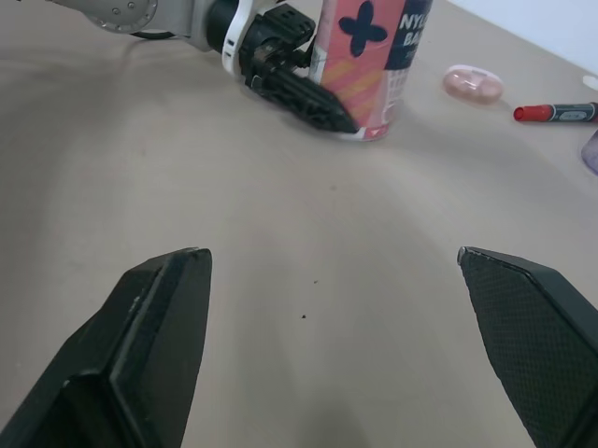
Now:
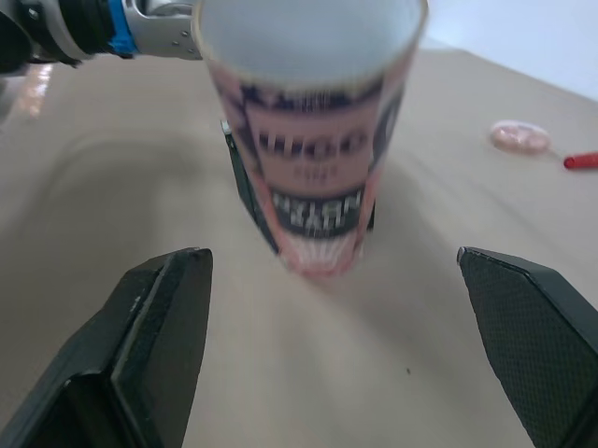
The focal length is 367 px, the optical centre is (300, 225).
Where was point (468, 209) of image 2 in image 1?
[406, 153]
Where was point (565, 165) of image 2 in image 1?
[515, 117]
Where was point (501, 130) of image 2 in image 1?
[455, 74]
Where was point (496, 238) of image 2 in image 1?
[430, 184]
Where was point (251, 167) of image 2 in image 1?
moved
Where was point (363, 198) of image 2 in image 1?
moved
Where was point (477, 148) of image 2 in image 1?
[429, 93]
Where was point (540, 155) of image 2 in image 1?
[492, 104]
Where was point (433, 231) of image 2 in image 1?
[364, 173]
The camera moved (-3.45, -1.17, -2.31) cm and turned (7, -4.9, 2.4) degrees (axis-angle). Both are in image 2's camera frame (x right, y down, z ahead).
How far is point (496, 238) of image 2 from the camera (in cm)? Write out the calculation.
In image 1: (430, 184)
Lens distortion: small
Corrected for the turn = (430, 184) rotated by (-7, 4.9, -2.4) degrees = (464, 222)
Disparity in x = 464 - 496 = -32 px
Pixels from centre = 464 - 300 = 164 px
Depth = (focal length * move right - pixels from centre * move ahead) / disparity = (367 * (-3.45) - 164 * (-2.31)) / (-32) = (-1266.15 - (-378.84)) / (-32) = -887.31 / (-32) = 27.7 cm
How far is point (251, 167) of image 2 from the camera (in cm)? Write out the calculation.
In image 1: it moved, so can't triangulate
Estimated depth: about 13.9 cm
